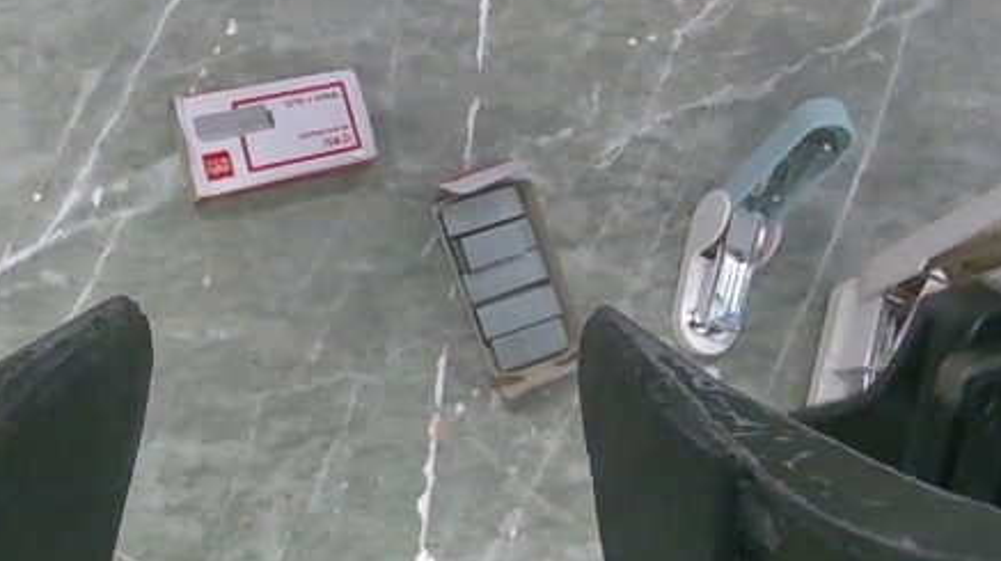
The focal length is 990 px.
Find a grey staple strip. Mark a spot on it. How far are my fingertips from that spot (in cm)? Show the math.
Where the fingertips would meet: at (360, 323), depth ≈ 14.9 cm
Grey staple strip: at (527, 305), depth ≈ 38.7 cm
Ahead = object depth - fingertip depth = 38.7 - 14.9 = 23.8 cm
Right of the fingertips ≈ 5.6 cm
Down from the fingertips ≈ 2.1 cm
Distance = √(ahead² + right² + down²) = √(23.8² + 5.6² + 2.1²) = 24.5 cm
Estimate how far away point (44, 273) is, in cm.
34.2
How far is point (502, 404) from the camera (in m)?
0.382
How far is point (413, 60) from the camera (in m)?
0.400
